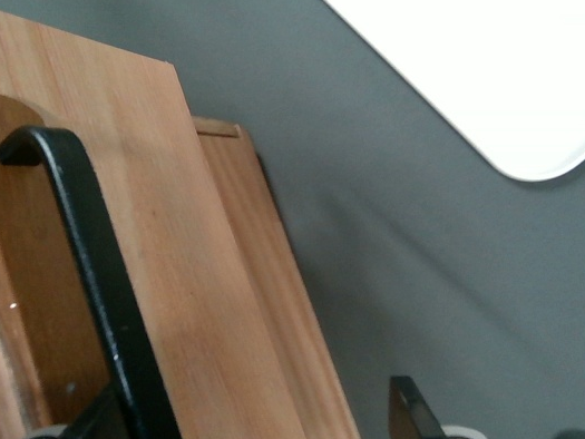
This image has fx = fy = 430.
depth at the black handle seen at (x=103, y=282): 122 mm
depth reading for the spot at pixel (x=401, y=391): 122 mm
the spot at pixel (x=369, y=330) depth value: 382 mm
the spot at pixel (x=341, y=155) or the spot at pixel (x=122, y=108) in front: The spot at pixel (x=122, y=108)
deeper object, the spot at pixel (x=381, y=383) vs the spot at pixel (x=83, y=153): The spot at pixel (x=381, y=383)
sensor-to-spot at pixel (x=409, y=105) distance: 345 mm
